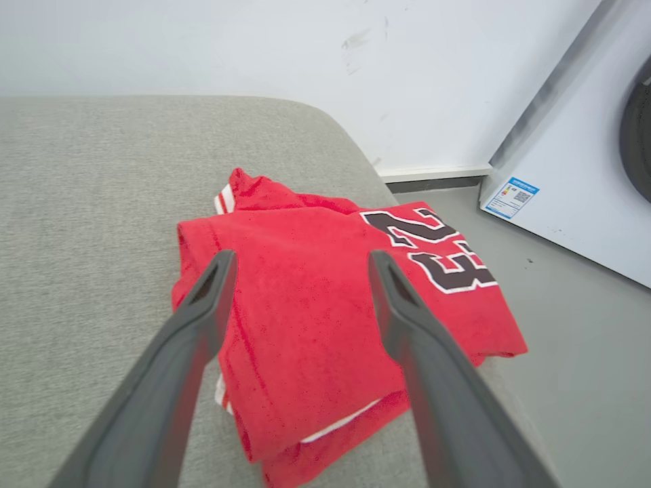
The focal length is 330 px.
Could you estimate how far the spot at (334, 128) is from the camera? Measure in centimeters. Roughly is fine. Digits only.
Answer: 42
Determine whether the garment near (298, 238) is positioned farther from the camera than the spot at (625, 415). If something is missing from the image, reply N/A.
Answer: Nope.
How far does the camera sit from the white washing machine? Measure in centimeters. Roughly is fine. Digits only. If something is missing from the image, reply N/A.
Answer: 69
